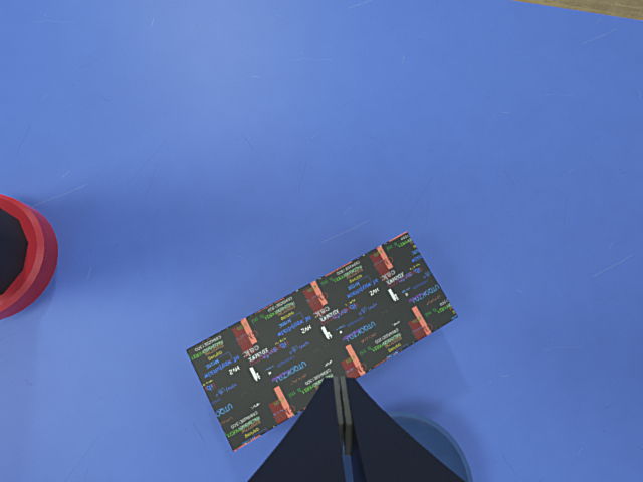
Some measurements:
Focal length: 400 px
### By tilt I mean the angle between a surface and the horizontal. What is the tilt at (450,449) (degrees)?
about 68 degrees

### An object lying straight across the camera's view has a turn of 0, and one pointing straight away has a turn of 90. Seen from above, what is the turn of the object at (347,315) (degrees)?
about 29 degrees

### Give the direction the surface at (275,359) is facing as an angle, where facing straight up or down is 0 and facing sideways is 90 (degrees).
about 0 degrees

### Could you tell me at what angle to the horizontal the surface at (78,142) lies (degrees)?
about 0 degrees

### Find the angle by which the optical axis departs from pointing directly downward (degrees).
about 14 degrees

